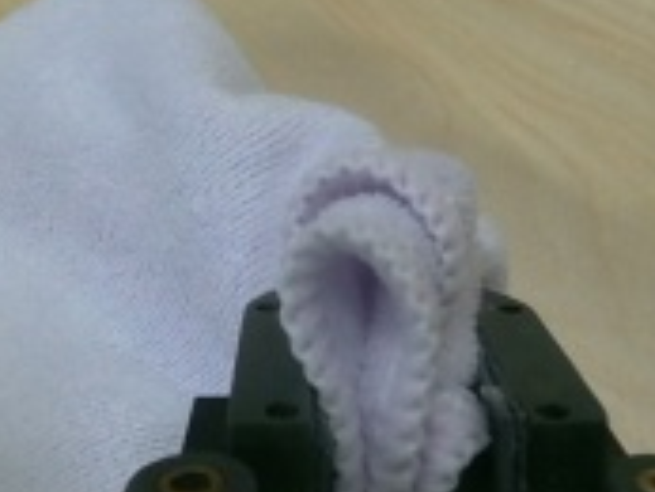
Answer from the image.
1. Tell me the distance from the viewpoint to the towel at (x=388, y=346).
About 9.0 centimetres from the camera.
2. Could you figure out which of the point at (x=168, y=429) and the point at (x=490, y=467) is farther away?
the point at (x=168, y=429)
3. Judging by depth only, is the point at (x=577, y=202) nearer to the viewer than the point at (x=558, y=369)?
No.
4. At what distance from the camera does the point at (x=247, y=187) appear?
The depth is 15.9 centimetres.
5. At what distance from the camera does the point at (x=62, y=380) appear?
15.6 centimetres or so.
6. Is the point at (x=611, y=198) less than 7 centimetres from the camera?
No.
